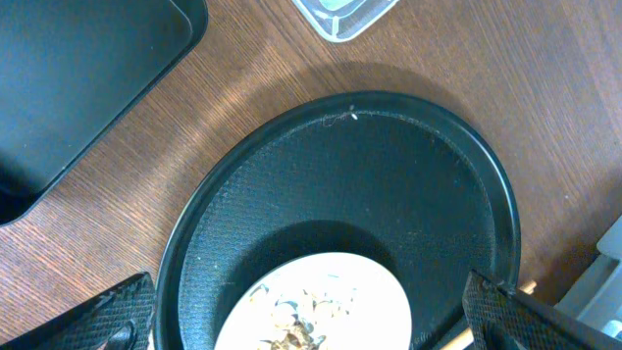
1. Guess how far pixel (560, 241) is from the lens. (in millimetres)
398 millimetres
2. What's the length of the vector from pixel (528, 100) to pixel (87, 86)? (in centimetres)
41.0 centimetres
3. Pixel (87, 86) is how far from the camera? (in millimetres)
212 millimetres
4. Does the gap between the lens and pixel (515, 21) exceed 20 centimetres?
yes
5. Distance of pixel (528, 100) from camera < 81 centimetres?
yes
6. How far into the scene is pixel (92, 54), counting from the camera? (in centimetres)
21.0 centimetres
